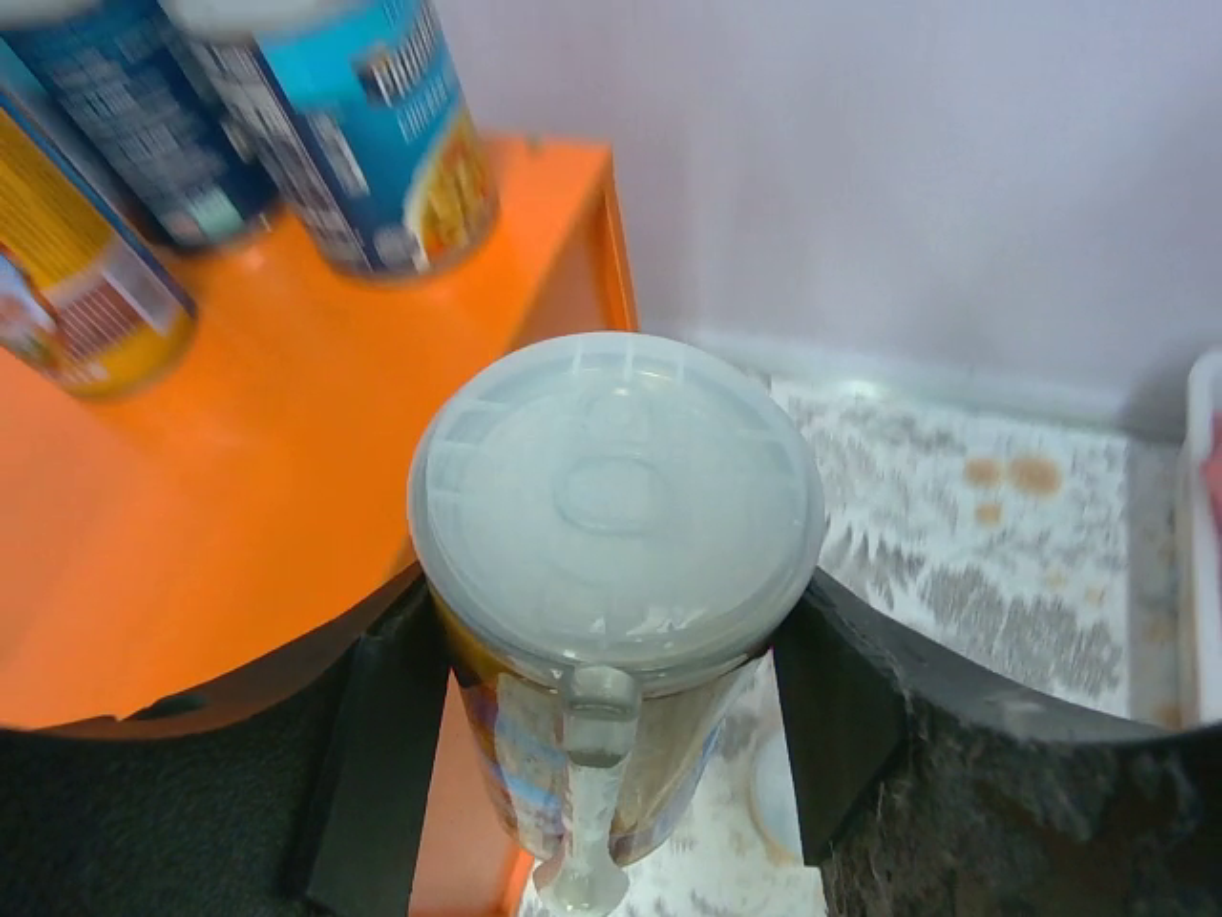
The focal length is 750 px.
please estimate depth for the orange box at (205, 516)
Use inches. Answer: 10.6 inches
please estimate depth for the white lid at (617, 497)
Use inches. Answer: 4.4 inches
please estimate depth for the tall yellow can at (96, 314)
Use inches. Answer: 10.8 inches
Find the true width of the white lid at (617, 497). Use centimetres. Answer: 6.2 centimetres
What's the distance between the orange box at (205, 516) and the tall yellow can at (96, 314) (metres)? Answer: 0.087 metres
